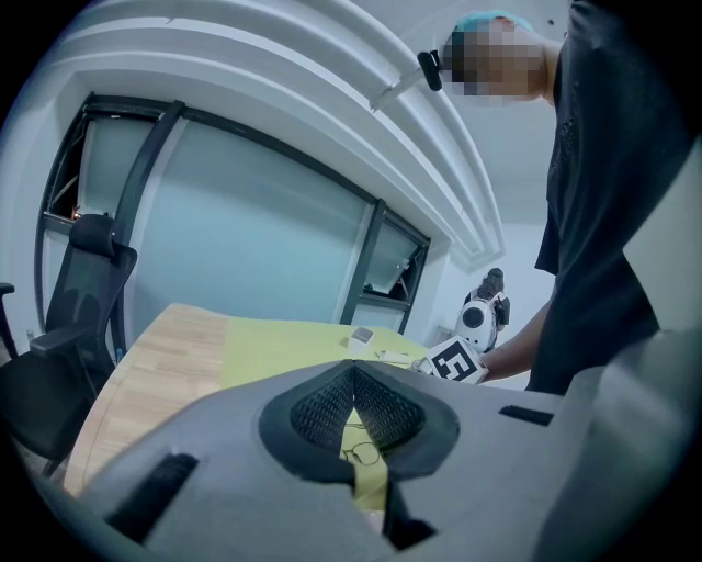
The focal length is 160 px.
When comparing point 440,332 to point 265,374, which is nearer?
point 265,374

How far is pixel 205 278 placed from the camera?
832mm

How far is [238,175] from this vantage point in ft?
2.662

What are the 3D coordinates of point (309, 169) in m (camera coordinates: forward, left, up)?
(1.057, 0.298, 0.790)

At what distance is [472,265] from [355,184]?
2.266 m

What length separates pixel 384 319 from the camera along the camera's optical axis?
6.278ft

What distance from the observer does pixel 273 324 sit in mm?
719

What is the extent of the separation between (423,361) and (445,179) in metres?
1.385

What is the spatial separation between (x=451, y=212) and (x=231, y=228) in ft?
6.338

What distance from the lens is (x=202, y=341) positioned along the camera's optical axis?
39.1 cm

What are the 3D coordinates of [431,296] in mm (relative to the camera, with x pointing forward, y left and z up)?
(1875, -971, -223)

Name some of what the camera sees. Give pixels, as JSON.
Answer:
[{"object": "glasses", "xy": [360, 451]}]

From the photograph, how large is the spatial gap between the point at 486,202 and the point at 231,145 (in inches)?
77.15

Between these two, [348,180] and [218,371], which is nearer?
[218,371]

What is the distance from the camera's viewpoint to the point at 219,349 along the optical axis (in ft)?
1.320

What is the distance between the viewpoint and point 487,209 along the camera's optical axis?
1.214 metres

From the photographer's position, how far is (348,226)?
135.2cm
